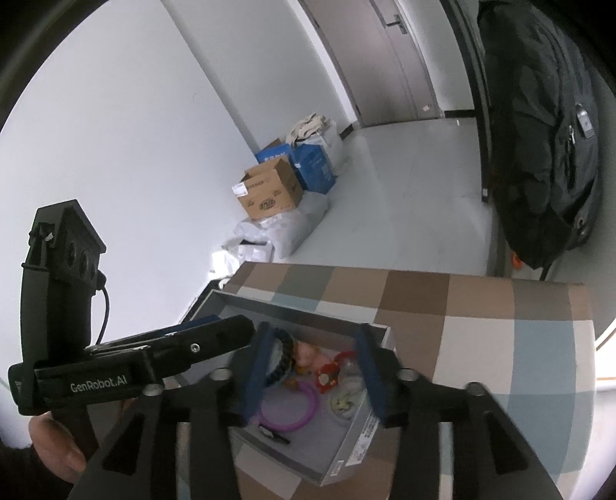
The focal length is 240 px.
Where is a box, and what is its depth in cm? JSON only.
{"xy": [270, 190], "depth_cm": 101.4}
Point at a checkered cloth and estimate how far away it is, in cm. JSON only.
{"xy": [505, 344], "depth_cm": 13.0}
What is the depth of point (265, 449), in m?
0.105
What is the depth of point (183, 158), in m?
0.867
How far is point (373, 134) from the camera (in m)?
1.846
